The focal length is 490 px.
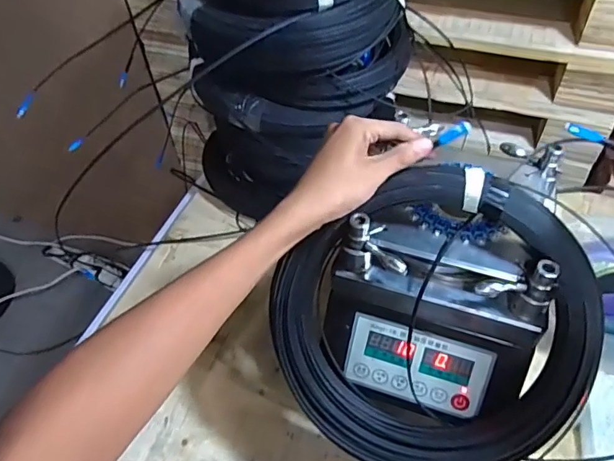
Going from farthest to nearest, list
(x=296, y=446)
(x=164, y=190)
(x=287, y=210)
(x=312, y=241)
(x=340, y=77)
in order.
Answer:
(x=164, y=190) > (x=340, y=77) > (x=296, y=446) > (x=312, y=241) > (x=287, y=210)

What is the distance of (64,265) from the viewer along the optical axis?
71.13 inches

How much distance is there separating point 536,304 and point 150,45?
1.062 m

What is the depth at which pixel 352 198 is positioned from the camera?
418 mm

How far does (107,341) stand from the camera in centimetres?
33.4

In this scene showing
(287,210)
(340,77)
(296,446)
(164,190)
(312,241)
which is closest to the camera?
(287,210)

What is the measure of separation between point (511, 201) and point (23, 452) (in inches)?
16.00

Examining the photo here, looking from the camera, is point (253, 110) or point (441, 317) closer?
point (441, 317)

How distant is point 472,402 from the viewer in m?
0.514

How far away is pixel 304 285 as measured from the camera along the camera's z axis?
502 mm

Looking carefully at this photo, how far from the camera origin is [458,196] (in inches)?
17.66

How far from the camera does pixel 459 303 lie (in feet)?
1.558

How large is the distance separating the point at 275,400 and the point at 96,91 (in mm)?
1559

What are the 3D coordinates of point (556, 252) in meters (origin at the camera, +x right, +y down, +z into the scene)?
(0.225, 0.020, 0.429)

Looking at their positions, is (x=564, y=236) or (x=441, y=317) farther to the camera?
(x=441, y=317)

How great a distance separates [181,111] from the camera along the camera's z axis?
1.244 meters

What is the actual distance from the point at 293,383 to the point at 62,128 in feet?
5.634

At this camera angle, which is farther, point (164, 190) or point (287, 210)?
point (164, 190)

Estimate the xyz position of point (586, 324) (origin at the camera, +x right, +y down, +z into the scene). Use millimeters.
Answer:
(251, 85, 426)

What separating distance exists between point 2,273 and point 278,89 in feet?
5.042

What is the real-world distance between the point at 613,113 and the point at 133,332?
3.040 ft

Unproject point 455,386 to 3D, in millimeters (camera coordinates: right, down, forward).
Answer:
(161, 169, 520)

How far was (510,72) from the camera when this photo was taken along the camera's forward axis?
3.092 feet
